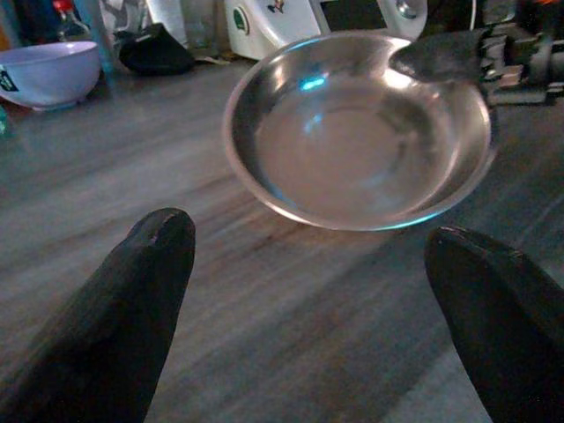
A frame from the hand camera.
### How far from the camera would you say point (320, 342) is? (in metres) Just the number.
0.133

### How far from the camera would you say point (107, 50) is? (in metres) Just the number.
0.532

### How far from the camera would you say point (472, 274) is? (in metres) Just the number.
0.080

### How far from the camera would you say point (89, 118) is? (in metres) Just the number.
0.366

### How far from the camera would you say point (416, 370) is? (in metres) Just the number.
0.121

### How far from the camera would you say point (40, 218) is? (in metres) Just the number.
0.218

